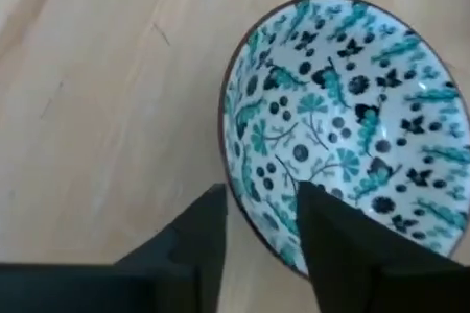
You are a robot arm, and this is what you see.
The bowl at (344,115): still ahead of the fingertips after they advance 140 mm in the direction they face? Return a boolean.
False
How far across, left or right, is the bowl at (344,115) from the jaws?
Roughly 50 mm right for the bowl at (344,115).
